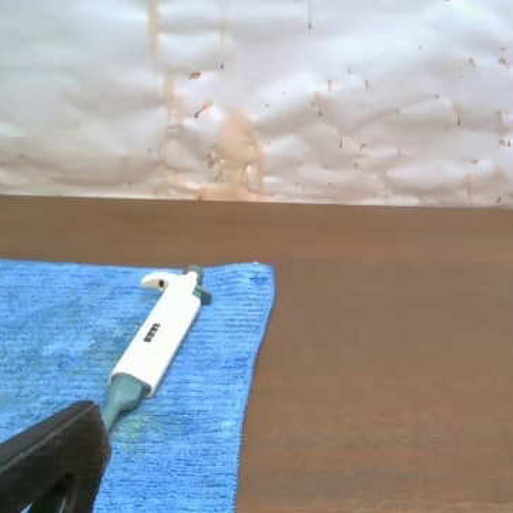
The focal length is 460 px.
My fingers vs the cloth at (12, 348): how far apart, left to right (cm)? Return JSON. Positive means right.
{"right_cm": -25.0}
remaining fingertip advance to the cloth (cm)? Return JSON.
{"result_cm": 19.9}
